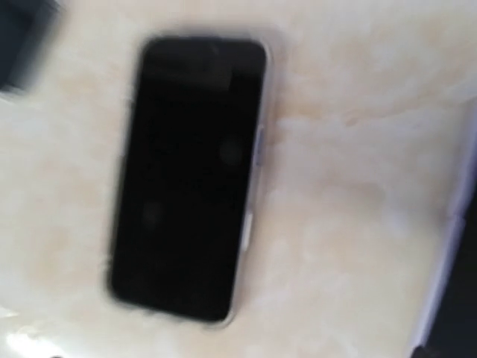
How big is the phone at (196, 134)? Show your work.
True size ≈ 14.7 cm
Edges: (169, 312), (211, 36)
Size in the image = √((211 − 169)² + (312 − 36)²) = 279 px
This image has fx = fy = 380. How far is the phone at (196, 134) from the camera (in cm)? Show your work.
Depth = focal length × true size ÷ size in the image = 380 × 14.7 ÷ 279 = 20.0 cm
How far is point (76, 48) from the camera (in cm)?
21.6
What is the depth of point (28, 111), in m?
0.221
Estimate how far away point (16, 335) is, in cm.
21.2
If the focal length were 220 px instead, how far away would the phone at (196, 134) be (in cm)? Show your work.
Depth = focal length × true size ÷ size in the image = 220 × 14.7 ÷ 279 = 11.6 cm
